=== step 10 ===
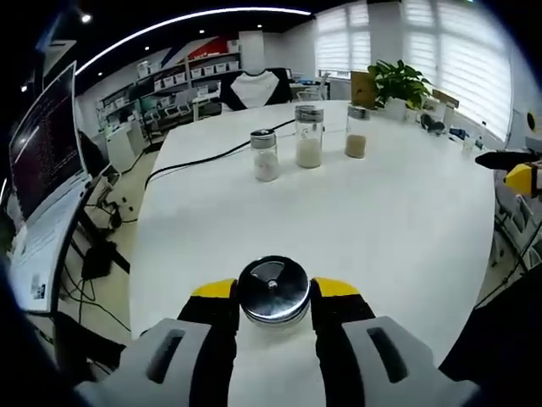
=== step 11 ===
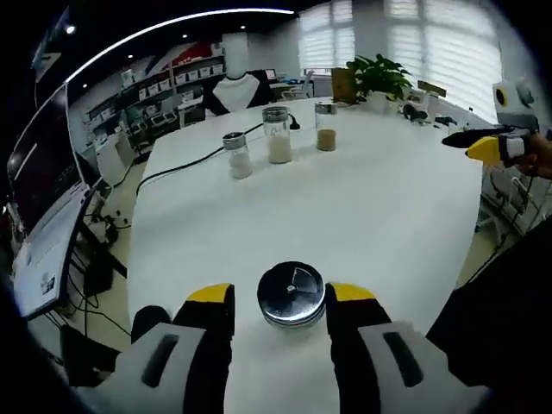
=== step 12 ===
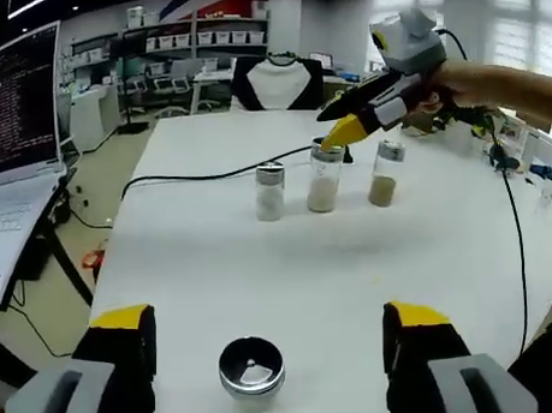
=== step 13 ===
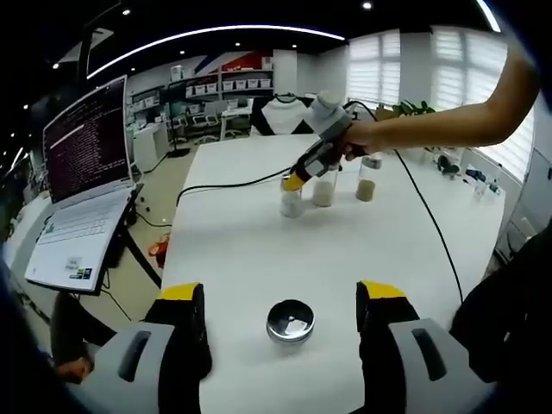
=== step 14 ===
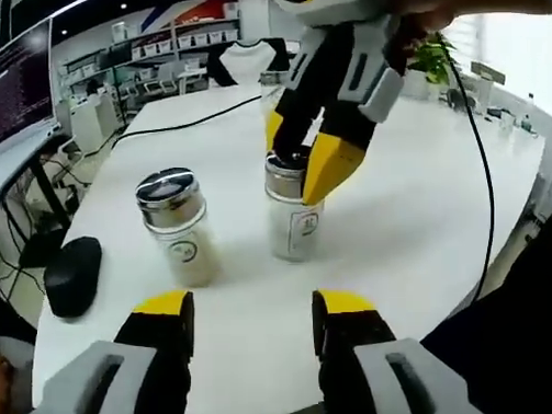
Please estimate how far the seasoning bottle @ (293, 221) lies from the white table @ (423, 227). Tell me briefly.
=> 162 mm or so.
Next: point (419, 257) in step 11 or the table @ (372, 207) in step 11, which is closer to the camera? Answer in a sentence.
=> Point (419, 257) in step 11 sits closer.
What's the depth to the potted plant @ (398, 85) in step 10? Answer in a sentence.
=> It's about 639 mm away.
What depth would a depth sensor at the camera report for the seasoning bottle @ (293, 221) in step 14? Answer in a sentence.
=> That's 173 mm.
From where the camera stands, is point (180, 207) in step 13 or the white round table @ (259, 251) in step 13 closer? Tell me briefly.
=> The white round table @ (259, 251) in step 13, I think.
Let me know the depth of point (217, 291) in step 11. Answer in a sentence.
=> I'd say 90 mm.
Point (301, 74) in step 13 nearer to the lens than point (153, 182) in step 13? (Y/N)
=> N
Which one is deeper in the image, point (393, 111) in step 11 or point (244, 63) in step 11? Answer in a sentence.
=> Point (244, 63) in step 11 is more distant.
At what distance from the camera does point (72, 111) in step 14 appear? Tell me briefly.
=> 1993 mm.
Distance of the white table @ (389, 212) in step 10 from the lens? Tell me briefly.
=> 251 mm, roughly.
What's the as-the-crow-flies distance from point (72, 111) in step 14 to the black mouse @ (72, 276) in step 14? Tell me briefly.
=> Estimated: 3399 mm.
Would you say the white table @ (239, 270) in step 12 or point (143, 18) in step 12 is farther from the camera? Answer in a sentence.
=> It's point (143, 18) in step 12.
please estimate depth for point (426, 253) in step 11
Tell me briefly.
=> 192 mm, roughly.
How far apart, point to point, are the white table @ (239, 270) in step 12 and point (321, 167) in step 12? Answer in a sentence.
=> It comes to 209 mm.
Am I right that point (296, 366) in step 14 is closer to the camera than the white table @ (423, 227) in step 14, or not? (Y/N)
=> Y
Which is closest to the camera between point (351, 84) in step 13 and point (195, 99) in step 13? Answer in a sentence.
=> Point (351, 84) in step 13 is nearer the lens.
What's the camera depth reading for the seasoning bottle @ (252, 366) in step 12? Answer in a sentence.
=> It's 142 mm away.
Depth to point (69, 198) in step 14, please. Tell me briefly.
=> Depth: 1322 mm.
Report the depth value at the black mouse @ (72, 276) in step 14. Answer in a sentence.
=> I'd estimate 143 mm.
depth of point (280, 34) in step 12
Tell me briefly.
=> Somewhere near 4025 mm.
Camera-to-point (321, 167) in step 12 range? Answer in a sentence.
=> That's 407 mm.
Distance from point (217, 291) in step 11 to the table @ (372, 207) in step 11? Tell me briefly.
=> Somewhere around 266 mm.
